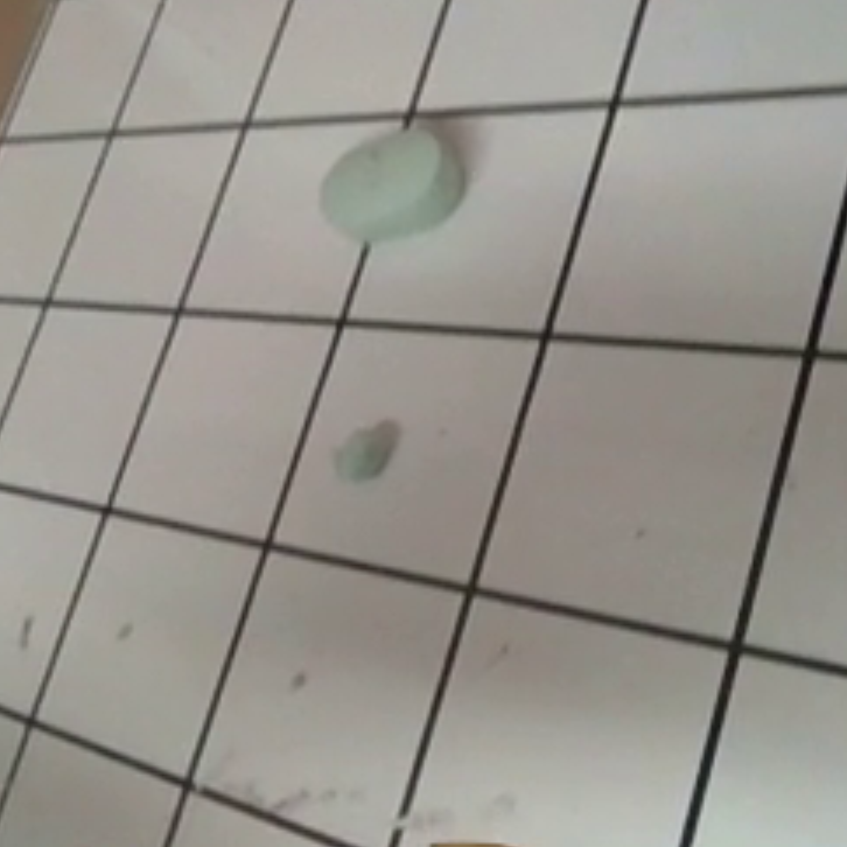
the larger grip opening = 6.3 centimetres
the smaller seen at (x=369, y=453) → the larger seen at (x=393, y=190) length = 10.8 centimetres
